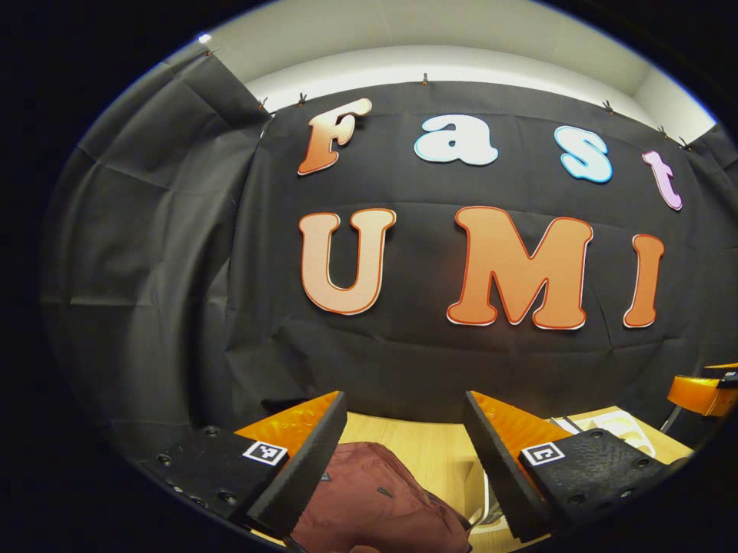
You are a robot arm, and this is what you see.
[INFO] shallower of the surface at x=574, y=403 and the surface at x=320, y=429: surface at x=320, y=429
[INFO] nearer item, the surface at x=284, y=150 vs the surface at x=383, y=180: surface at x=383, y=180
[INFO] camera depth of the surface at x=363, y=425 (centimeters): 59
